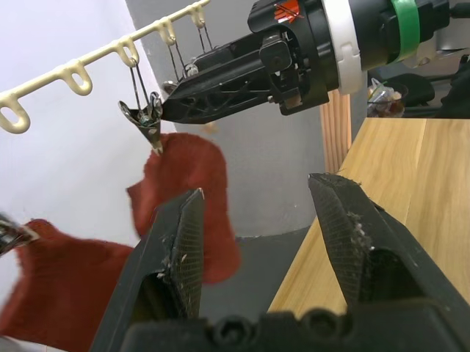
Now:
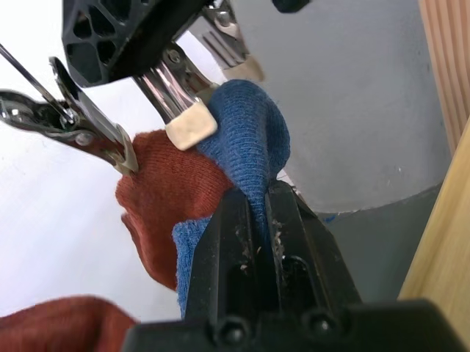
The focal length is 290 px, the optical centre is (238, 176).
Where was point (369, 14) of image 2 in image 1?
hidden
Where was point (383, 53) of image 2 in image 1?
hidden
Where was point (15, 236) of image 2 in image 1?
out of view
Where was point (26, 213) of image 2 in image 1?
out of view
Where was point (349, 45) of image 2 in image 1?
hidden
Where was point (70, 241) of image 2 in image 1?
out of view
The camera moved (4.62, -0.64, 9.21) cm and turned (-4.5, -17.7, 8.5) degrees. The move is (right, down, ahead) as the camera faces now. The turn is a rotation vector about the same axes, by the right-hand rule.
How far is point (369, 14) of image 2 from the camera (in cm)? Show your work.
Same point in image 1: hidden, so can't triangulate
Estimated depth ≈ 61.4 cm
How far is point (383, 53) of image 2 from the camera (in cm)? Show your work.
Same point in image 1: hidden, so can't triangulate
Estimated depth ≈ 65.3 cm
